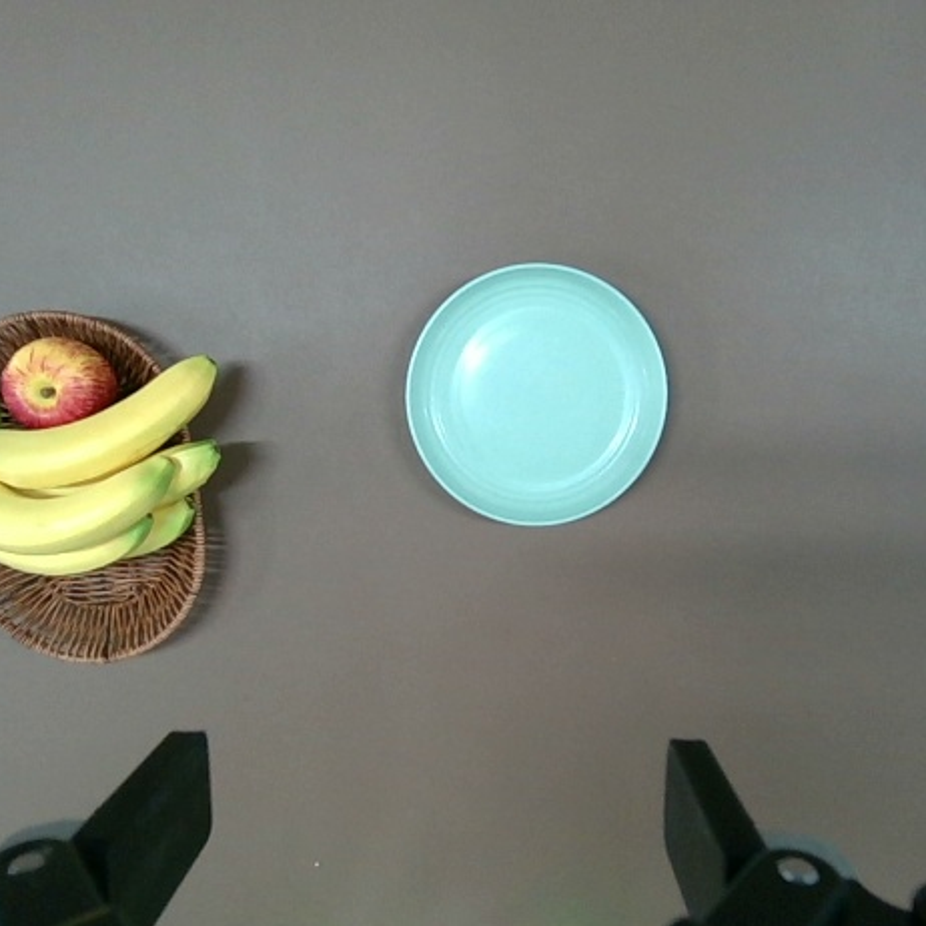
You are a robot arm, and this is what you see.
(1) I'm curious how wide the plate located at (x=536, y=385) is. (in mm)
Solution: About 198mm.
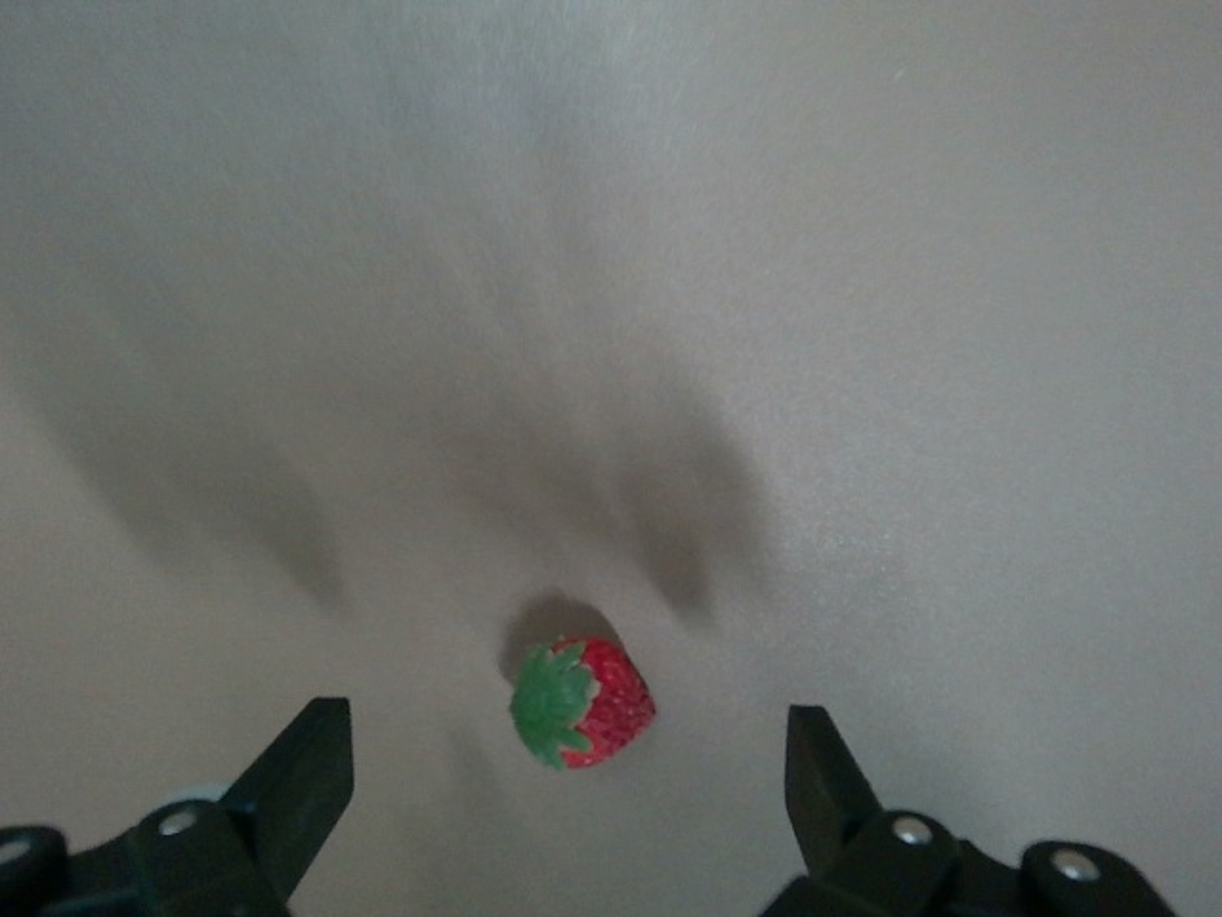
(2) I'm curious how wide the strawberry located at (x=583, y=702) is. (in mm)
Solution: About 32mm.
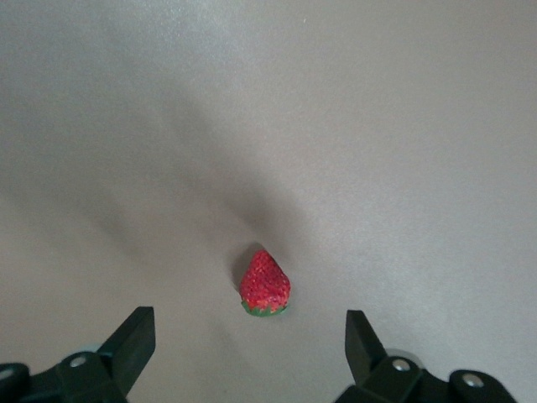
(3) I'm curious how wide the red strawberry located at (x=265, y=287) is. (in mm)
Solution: About 29mm.
